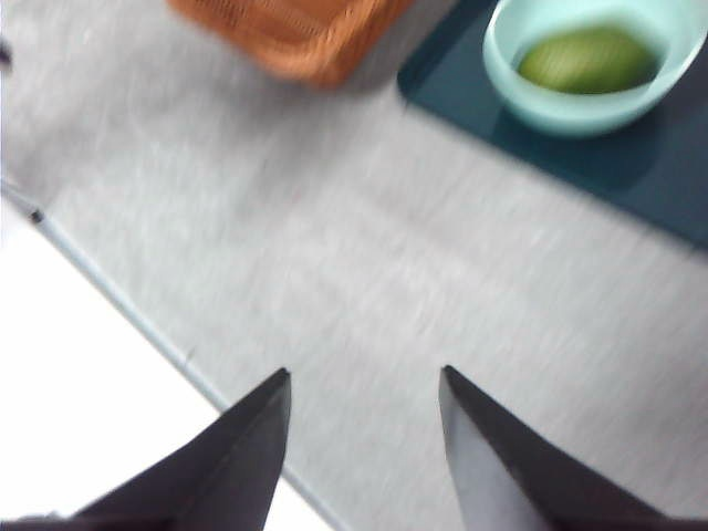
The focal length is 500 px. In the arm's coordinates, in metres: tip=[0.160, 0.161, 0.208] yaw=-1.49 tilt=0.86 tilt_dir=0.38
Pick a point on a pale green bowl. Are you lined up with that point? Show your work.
Pale green bowl: at (672, 27)
Spot straight below the gripper: (467, 450)
Error right in the image ≈ 0.147 m
Error up in the image ≈ 0.233 m
Image right, in the arm's axes = (cos(yaw), sin(yaw)) = (cos(-1.49), sin(-1.49)) = (0.081, -0.997)
Image up, in the arm's axes = (-sin(yaw), cos(yaw)) = (0.997, 0.081)
Move = error right * image right + error up * image up = 0.147 * (0.081, -0.997) + 0.233 * (0.997, 0.081) = (0.244, -0.128) m
New position = tip + move = (0.160, 0.161) + (0.244, -0.128) = (0.404, 0.033) m
Distance to move = sqrt(0.244^2 + (-0.128)^2) = 0.276 m
Lined up (within 0.02 m)? 0.276 >= 0.02, so no
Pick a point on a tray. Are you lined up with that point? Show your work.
Tray: at (647, 168)
Spot straight below the gripper: (467, 450)
Error right in the image ≈ 0.126 m
Error up in the image ≈ 0.162 m
Image right, in the arm's axes = (cos(yaw), sin(yaw)) = (cos(-1.49), sin(-1.49)) = (0.081, -0.997)
Image up, in the arm's axes = (-sin(yaw), cos(yaw)) = (0.997, 0.081)
Move = error right * image right + error up * image up = 0.126 * (0.081, -0.997) + 0.162 * (0.997, 0.081) = (0.172, -0.113) m
New position = tip + move = (0.160, 0.161) + (0.172, -0.113) = (0.332, 0.048) m
Distance to move = sqrt(0.172^2 + (-0.113)^2) = 0.206 m
Lined up (within 0.02 m)? 0.206 >= 0.02, so no
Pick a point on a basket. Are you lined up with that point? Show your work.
Basket: at (315, 55)
Spot straight below the gripper: (467, 450)
Error right in the image ≈ -0.074 m
Error up in the image ≈ 0.254 m
Image right, in the arm's axes = (cos(yaw), sin(yaw)) = (cos(-1.49), sin(-1.49)) = (0.081, -0.997)
Image up, in the arm's axes = (-sin(yaw), cos(yaw)) = (0.997, 0.081)
Move = error right * image right + error up * image up = -0.074 * (0.081, -0.997) + 0.254 * (0.997, 0.081) = (0.247, 0.094) m
New position = tip + move = (0.160, 0.161) + (0.247, 0.094) = (0.407, 0.255) m
Distance to move = sqrt(0.247^2 + 0.094^2) = 0.264 m
Lined up (within 0.02 m)? 0.264 >= 0.02, so no
